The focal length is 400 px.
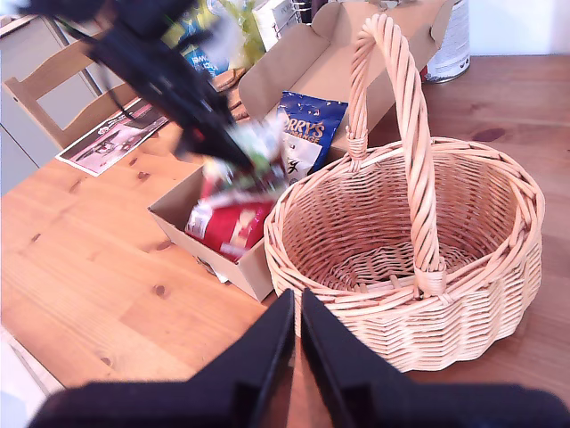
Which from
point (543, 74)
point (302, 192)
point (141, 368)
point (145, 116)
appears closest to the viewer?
point (302, 192)

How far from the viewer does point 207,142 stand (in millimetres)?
421

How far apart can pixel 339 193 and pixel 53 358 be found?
0.384m

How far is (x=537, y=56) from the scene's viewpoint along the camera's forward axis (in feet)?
2.065

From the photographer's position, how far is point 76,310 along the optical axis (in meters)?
0.523

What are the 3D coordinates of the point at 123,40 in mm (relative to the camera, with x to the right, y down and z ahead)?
(-148, -155, 358)

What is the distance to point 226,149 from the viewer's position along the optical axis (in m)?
0.432

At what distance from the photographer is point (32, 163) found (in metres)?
2.173

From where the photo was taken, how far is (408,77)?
208 millimetres

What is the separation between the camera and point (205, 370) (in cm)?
8.3

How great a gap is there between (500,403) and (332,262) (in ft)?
1.193

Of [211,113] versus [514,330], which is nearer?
[514,330]

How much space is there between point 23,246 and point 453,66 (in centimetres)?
76.4

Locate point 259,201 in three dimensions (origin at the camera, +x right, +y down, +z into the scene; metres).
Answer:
(-0.037, -0.017, 0.477)

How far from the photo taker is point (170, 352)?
0.429m

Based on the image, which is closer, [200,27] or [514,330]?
[514,330]

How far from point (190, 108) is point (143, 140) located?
1.614ft
